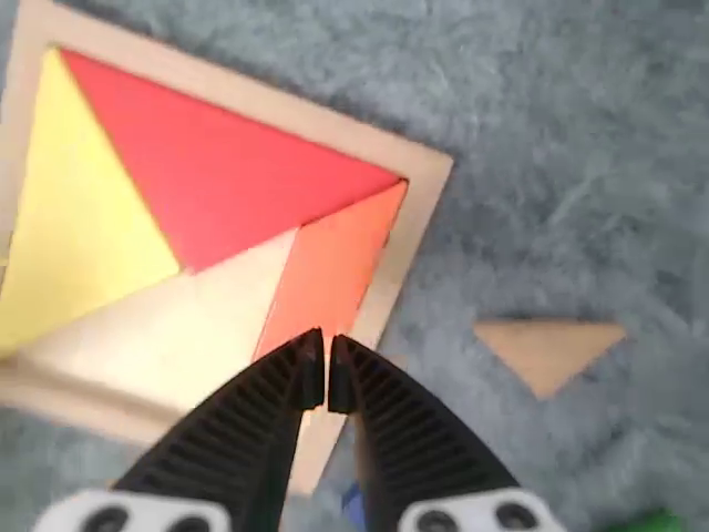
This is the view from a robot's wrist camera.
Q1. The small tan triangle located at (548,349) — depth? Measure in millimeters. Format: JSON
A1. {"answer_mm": 157}

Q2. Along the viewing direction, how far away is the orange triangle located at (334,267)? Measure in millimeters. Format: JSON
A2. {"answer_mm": 150}

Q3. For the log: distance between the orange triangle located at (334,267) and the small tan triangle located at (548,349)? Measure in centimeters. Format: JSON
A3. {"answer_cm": 7}

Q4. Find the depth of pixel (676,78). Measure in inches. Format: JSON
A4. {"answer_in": 6}

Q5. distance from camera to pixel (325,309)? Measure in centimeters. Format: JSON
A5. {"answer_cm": 15}

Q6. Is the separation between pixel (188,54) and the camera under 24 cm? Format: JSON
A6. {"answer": true}

